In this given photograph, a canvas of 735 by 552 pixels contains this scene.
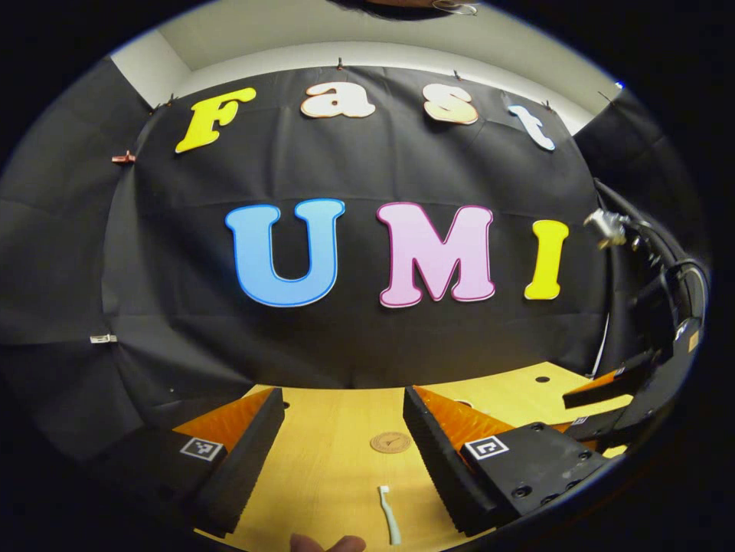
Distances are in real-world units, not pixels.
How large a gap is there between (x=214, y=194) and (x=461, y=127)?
0.820m

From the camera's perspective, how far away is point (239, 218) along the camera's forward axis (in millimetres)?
600

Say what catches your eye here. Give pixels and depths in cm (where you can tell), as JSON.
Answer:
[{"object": "wooden table", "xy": [321, 475]}, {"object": "toothbrush", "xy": [389, 515]}, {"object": "round coaster", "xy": [391, 441], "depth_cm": 42.5}]

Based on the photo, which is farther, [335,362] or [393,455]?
[335,362]

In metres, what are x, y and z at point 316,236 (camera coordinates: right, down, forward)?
(-0.132, -0.118, 0.623)

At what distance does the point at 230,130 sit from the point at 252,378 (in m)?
0.945

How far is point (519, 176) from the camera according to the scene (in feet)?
2.122

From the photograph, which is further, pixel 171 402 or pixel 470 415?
pixel 171 402

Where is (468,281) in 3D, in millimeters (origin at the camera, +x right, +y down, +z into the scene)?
(296, 17, 670)

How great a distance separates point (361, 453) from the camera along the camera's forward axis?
383mm

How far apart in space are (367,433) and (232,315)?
522 mm

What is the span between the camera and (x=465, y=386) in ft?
2.205

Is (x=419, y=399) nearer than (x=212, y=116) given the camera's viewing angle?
Yes

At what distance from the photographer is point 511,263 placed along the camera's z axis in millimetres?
676

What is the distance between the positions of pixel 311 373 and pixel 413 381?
0.322 m

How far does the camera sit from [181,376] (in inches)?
21.47

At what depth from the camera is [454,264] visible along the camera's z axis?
662 millimetres

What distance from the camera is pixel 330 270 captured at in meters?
0.634
